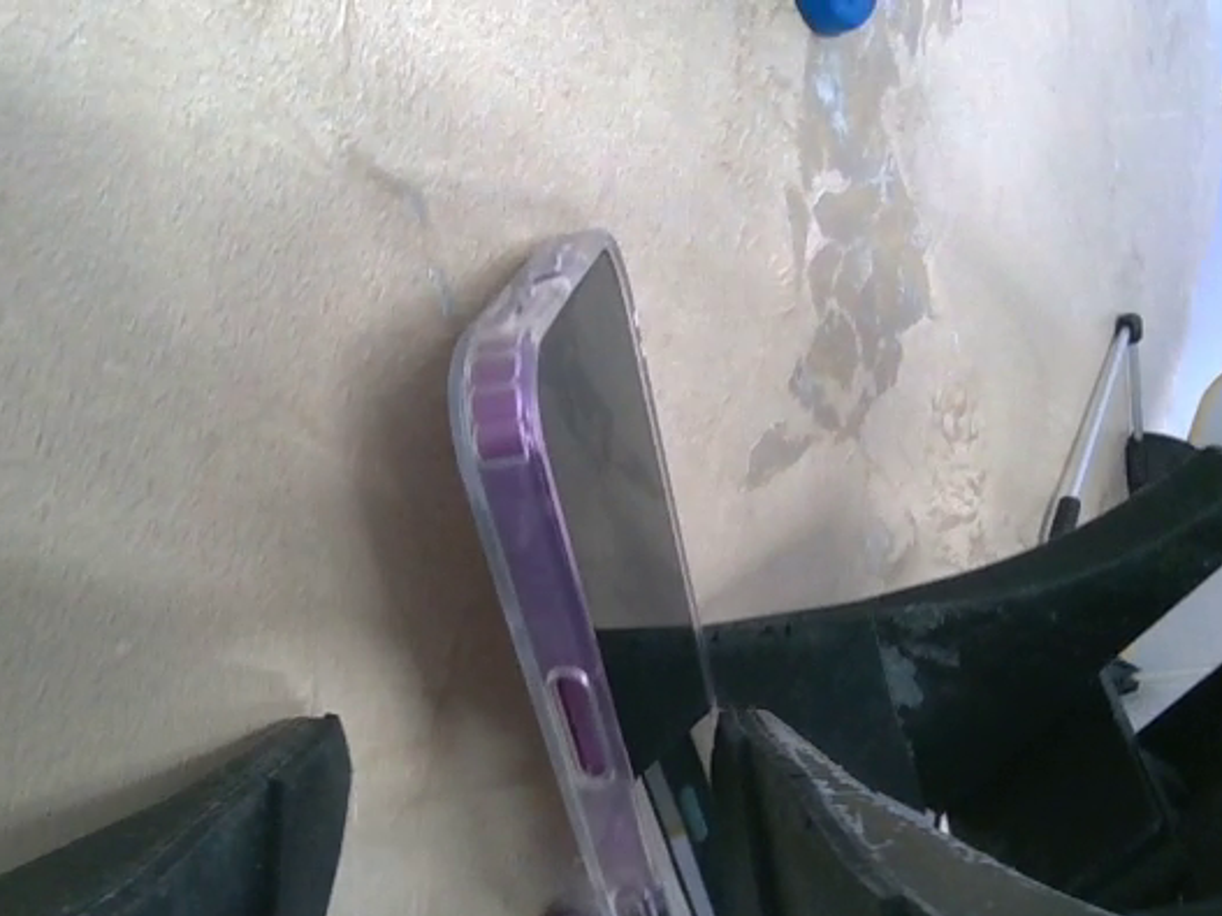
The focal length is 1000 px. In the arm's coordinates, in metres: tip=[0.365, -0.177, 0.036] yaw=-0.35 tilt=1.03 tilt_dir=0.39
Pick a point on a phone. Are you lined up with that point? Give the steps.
Phone: pixel (580, 592)
Where the gripper would land if it went straight down: (533, 734)
Offset right in the picture ≈ -0.004 m
Offset up in the picture ≈ 0.024 m
Picture right, in the arm's axes = (cos(yaw), sin(yaw)) = (cos(-0.35), sin(-0.35)) = (0.939, -0.343)
Picture up, in the arm's axes = (-sin(yaw), cos(yaw)) = (0.343, 0.939)
Move = offset right × picture right + offset up × picture up = -0.004 × (0.939, -0.343) + 0.024 × (0.343, 0.939) = (0.004, 0.024) m
Goal = tip + move = (0.365, -0.177) + (0.004, 0.024) = (0.369, -0.153) m
Length of the move = √(0.004² + 0.024²) = 0.024 m
Lined up (within 0.02 m)? 0.024 ≥ 0.02, so no
